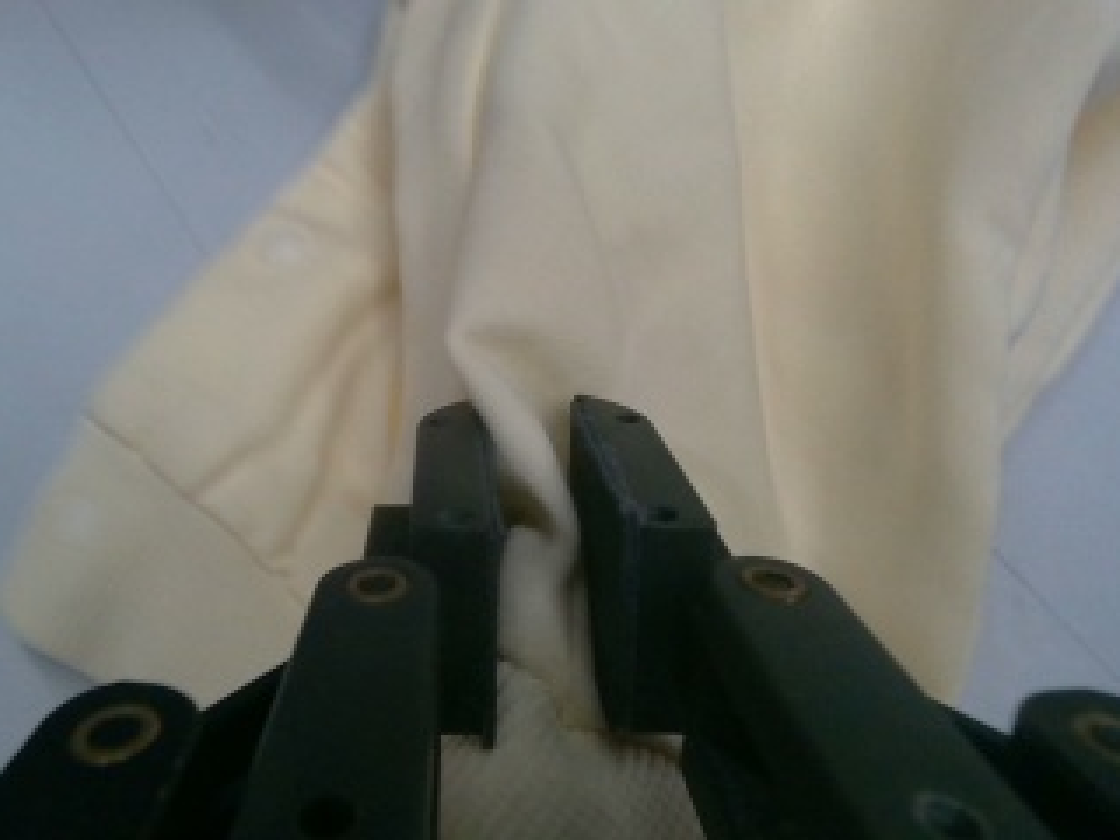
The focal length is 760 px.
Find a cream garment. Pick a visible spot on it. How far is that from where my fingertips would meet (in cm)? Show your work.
Where the fingertips would meet: pixel (517, 463), depth ~ 11.2 cm
Cream garment: pixel (764, 218), depth ~ 16.6 cm
Forward = object depth - fingertip depth = 16.6 - 11.2 = 5.4 cm
Right of the fingertips ~ 5.8 cm
Down from the fingertips ~ -5.0 cm
Distance = sqrt(forward**2 + right**2 + down**2) = sqrt(5.4**2 + 5.8**2 + (-5.0)**2) = 9.4 cm
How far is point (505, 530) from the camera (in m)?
0.100
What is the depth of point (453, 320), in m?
0.114
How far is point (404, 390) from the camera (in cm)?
14.0
